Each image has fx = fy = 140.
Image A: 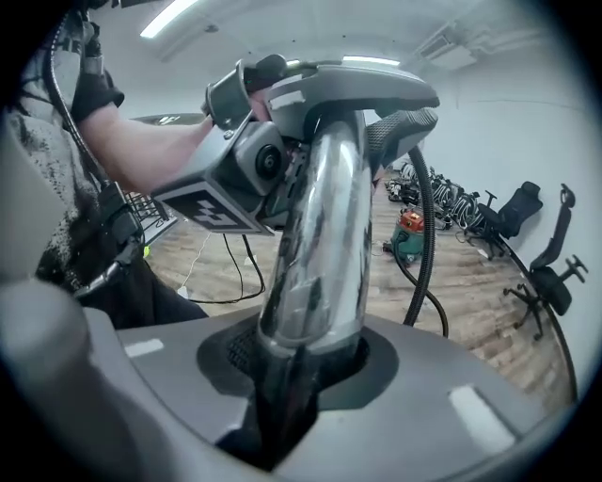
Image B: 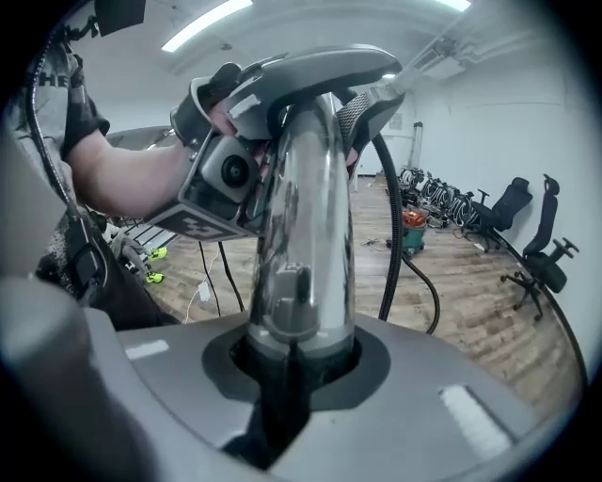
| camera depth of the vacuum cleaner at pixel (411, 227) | 45.0 in. |
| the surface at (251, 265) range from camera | 57.8 in. |
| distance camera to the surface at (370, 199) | 107.8 in. |
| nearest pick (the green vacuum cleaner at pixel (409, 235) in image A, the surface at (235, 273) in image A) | The green vacuum cleaner at pixel (409, 235) in image A. |
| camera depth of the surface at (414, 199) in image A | 79.4 in. |
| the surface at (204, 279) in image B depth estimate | 52.3 in. |
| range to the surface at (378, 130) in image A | 3.6 in. |
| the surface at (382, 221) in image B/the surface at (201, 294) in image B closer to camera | The surface at (201, 294) in image B. |
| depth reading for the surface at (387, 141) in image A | 3.6 in. |
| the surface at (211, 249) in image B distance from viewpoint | 70.7 in. |
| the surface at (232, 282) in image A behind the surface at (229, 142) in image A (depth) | 43.3 in. |
